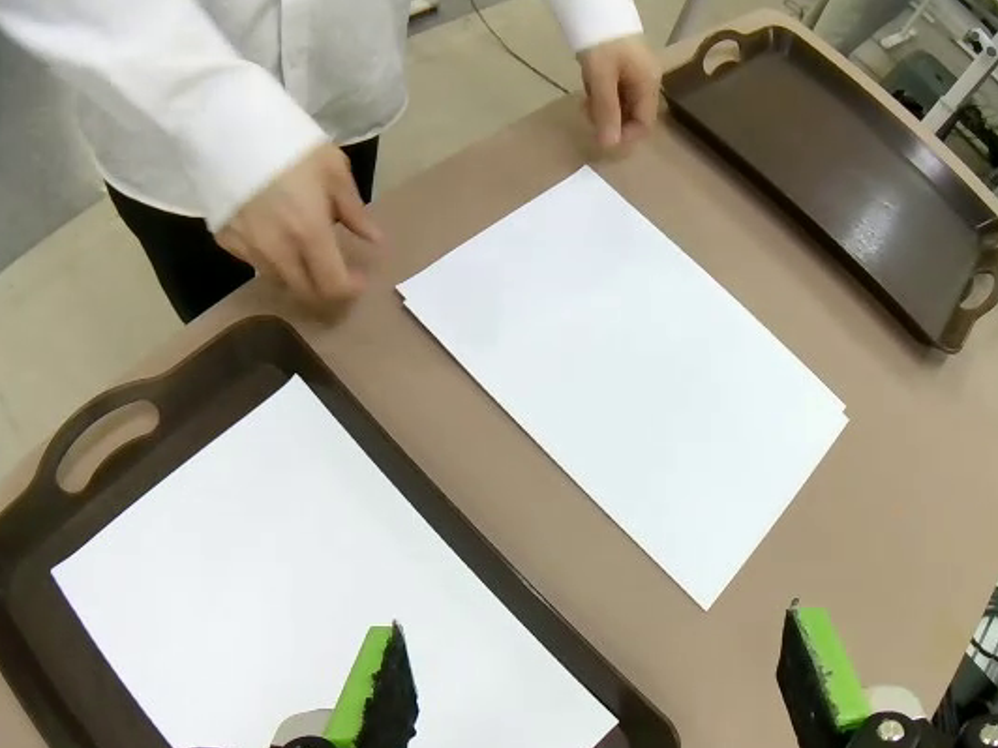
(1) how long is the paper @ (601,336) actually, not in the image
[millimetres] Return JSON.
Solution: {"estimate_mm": 307}
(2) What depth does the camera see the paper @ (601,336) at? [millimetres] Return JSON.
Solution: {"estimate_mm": 496}
